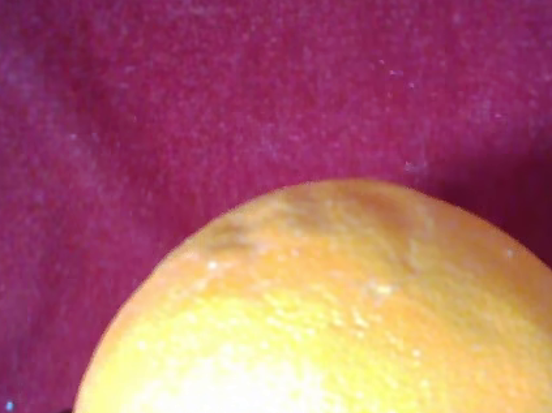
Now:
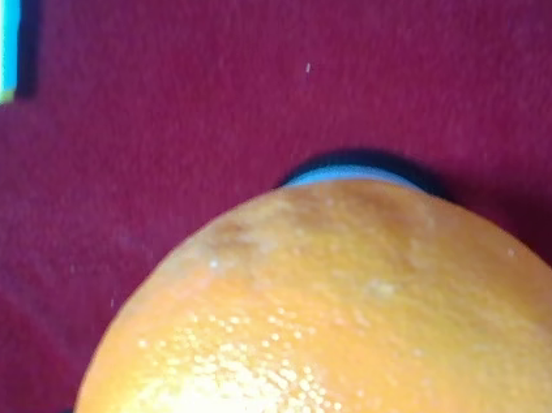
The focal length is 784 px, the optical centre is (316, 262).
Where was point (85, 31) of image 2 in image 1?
out of view
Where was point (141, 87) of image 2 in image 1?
out of view
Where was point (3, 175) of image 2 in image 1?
out of view
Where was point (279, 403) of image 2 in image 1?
moved
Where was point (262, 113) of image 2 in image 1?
out of view
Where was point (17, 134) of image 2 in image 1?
out of view
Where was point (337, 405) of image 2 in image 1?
moved
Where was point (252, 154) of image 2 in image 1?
out of view
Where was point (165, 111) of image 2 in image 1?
out of view
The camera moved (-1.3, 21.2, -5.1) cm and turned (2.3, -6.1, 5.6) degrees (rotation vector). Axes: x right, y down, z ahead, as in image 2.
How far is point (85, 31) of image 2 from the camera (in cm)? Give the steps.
Same point in image 1: out of view, so can't triangulate
Estimated depth ≈ 29.6 cm
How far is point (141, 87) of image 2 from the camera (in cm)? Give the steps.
Same point in image 1: out of view, so can't triangulate
Estimated depth ≈ 30.0 cm
